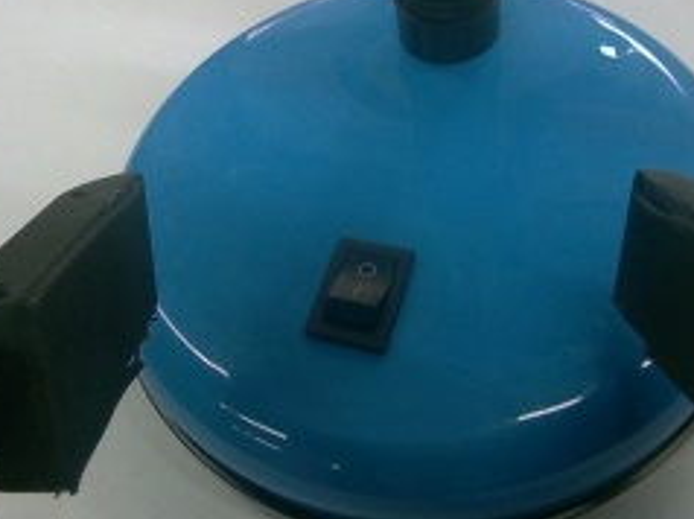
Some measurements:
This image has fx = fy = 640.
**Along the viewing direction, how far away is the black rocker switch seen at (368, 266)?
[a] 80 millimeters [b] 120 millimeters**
[b] 120 millimeters

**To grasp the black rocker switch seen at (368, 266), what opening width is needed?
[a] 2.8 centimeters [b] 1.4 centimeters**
[b] 1.4 centimeters

